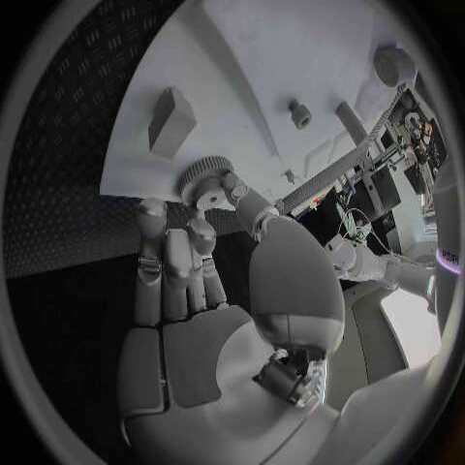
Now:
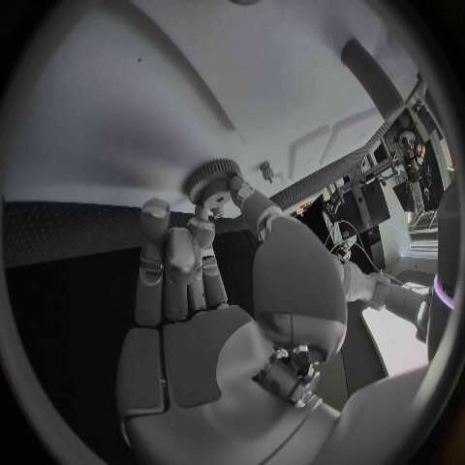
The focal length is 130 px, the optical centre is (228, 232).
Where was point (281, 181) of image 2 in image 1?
[299, 181]
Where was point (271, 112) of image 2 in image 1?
[297, 146]
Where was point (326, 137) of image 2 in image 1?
[330, 146]
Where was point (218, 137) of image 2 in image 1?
[265, 159]
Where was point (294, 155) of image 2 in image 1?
[308, 162]
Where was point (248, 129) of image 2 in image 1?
[284, 156]
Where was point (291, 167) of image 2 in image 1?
[305, 169]
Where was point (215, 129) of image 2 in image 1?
[265, 156]
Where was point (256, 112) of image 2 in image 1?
[289, 148]
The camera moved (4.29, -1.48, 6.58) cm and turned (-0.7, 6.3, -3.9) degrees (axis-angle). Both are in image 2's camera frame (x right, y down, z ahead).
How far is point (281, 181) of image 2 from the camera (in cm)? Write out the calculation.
Match in image 1: (299, 181)
Lens distortion: too large to triangulate
Estimated depth ≈ 23.1 cm
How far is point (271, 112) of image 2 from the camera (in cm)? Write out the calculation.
Match in image 1: (297, 146)
Lens distortion: too large to triangulate
Estimated depth ≈ 6.8 cm
